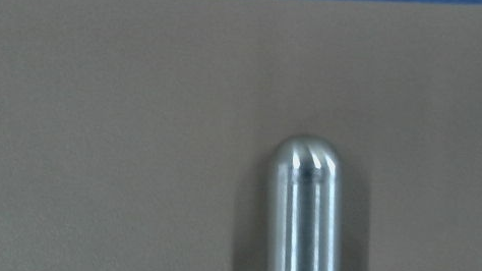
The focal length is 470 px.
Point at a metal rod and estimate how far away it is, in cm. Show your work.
Pixel: (304, 191)
Edges: (268, 245), (338, 246)
Size in pixels = √((338 - 268)² + (246 - 245)²) = 70 px
Physical size ≈ 2.3 cm
Depth = focal length × physical size / size in pixels = 470 × 2.3 / 70 = 15.4 cm
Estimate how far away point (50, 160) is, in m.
0.16
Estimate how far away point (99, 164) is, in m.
0.16
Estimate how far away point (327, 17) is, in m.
0.16
